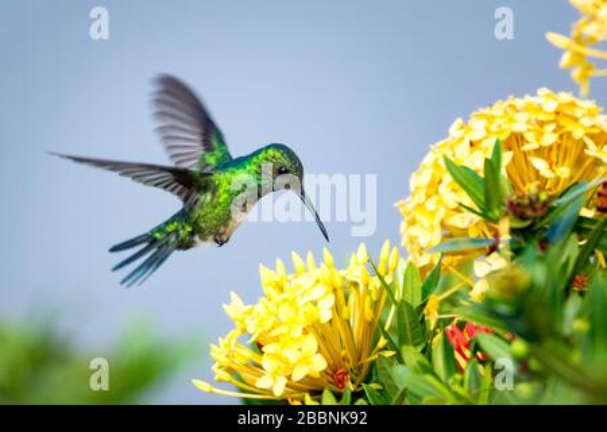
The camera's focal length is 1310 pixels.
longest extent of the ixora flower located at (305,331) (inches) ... 3
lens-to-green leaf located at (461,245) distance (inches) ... 14
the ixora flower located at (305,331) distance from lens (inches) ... 15
